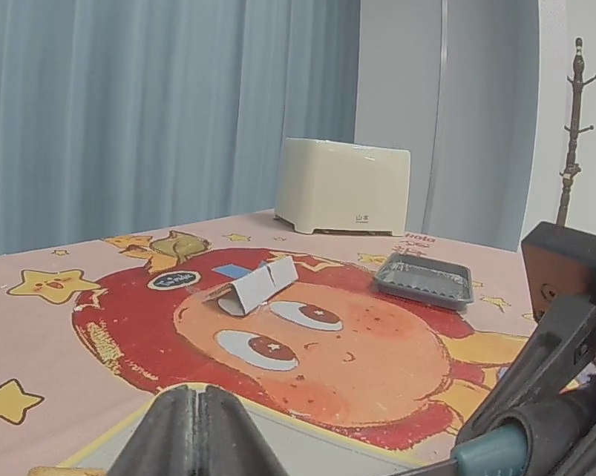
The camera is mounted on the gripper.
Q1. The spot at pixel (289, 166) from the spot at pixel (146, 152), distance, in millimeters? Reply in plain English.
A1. Close to 598 millimeters.

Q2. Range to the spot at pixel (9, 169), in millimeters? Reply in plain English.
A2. Roughly 700 millimeters from the viewpoint.

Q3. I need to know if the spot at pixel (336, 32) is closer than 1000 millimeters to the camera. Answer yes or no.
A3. no

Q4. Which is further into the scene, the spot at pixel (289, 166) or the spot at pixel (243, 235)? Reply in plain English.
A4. I think the spot at pixel (289, 166).

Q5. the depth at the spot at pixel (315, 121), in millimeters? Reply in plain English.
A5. Roughly 2139 millimeters from the viewpoint.

